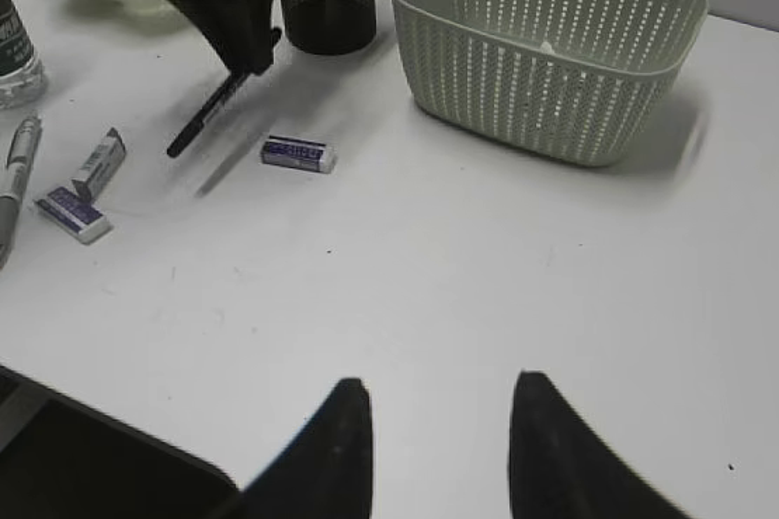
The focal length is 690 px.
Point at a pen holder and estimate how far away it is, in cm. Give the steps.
Pixel: (326, 6)
Endpoints: (282, 15), (375, 15)
Apparent size = 375 − 282 = 93 px
True size ≈ 7.5 cm
Depth = focal length × true size / apparent size = 690 × 7.5 / 93 = 55.6 cm
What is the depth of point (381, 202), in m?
0.469
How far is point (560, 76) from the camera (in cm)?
43.7
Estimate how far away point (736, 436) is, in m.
0.371
